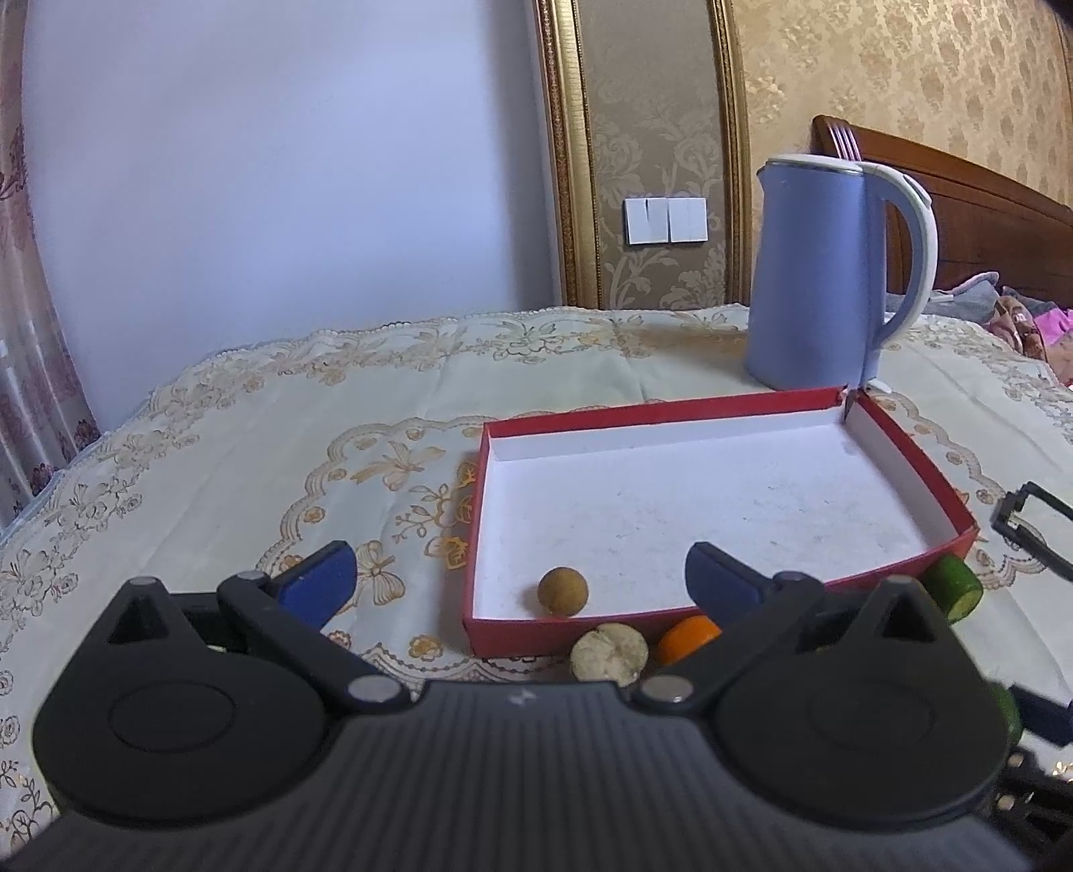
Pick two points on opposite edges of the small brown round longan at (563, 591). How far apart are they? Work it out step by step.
Actual size: about 2.6 cm
Edge pixels: (537, 591), (587, 591)
Apparent size = 587 - 537 = 50 px
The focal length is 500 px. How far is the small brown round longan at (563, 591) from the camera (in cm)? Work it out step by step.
Depth = focal length * actual size / apparent size = 500 * 2.6 / 50 = 26.0 cm
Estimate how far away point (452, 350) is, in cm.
61.0
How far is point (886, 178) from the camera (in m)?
0.309
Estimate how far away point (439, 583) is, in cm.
28.5
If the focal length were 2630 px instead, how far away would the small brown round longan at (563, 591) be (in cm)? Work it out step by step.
Depth = focal length * actual size / apparent size = 2630 * 2.6 / 50 = 136.8 cm
